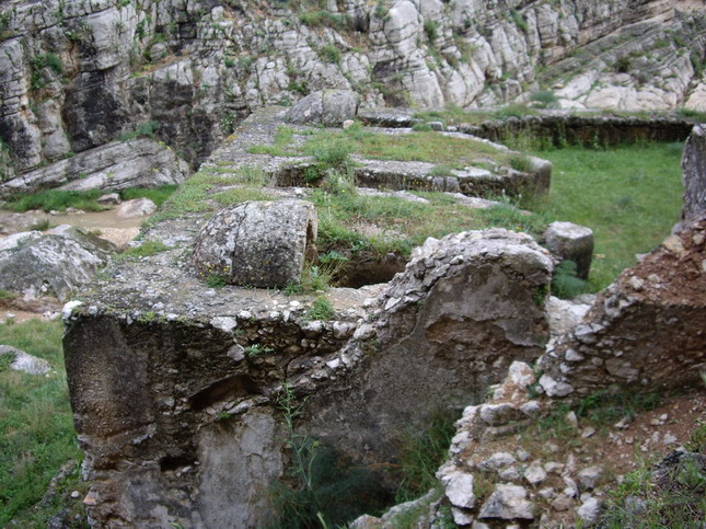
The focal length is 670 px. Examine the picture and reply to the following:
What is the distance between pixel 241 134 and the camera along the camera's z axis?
995cm

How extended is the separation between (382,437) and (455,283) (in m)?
1.17

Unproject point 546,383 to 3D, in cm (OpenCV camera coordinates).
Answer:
(93, 57, 321)

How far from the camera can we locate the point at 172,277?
4906 mm

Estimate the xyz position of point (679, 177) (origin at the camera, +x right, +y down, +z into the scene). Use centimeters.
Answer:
(464, -123, 955)

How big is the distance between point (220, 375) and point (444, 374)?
146 cm

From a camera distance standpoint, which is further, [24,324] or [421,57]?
[421,57]

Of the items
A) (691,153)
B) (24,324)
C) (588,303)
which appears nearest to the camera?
(588,303)

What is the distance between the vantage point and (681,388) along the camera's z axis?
9.69 ft

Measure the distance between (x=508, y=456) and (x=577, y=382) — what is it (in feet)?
1.62

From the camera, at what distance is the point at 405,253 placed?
574 centimetres

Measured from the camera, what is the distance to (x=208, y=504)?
466cm

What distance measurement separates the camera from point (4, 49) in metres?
17.1

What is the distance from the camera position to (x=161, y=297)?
4.55m

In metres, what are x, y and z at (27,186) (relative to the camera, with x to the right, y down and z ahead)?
(-8.43, -2.02, 17.41)

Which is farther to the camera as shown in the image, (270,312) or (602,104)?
(602,104)

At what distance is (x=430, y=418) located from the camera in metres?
4.39

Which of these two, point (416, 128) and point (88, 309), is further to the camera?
point (416, 128)

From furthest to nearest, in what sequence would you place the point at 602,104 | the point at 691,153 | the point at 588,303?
the point at 602,104 > the point at 691,153 > the point at 588,303

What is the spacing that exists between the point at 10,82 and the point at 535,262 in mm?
17029

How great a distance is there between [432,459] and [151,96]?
1648 cm

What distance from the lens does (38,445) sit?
6.95 meters

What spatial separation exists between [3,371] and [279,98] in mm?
11530
